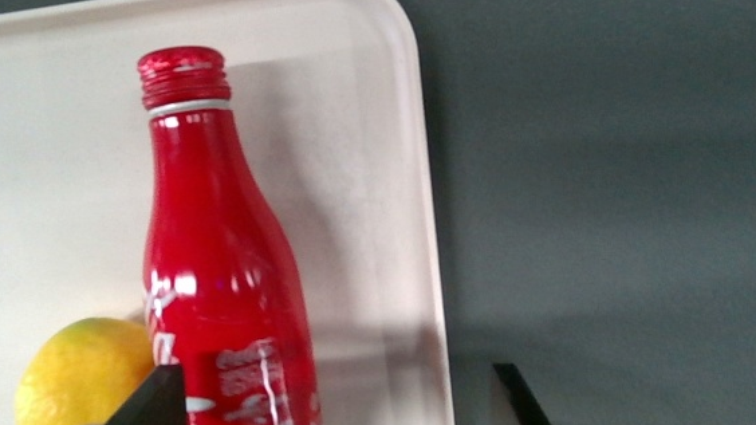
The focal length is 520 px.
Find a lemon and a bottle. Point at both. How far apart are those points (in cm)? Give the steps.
Lemon: at (87, 369), depth ≈ 17.5 cm
Bottle: at (221, 286), depth ≈ 15.8 cm
Difference across the image ≈ 6.0 cm
Depth difference = 17.5 - 15.8 = 1.7 cm
Straight-line distance = √(difference across the image² + depth difference²) = √(6.0² + 1.7²) = 6.2 cm
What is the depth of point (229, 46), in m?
0.202
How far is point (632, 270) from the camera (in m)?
0.194
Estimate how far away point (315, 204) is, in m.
0.202
